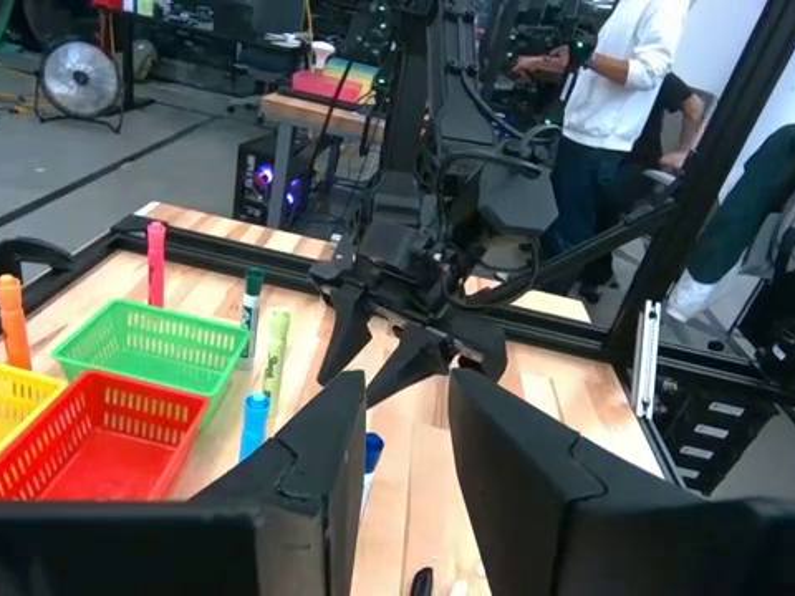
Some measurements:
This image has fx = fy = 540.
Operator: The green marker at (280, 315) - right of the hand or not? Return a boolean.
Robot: False
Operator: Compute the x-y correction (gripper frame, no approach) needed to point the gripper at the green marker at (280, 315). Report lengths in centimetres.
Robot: Left 8.5 centimetres; down 12.0 centimetres
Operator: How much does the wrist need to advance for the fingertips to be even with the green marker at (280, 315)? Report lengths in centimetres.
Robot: 35.4 centimetres
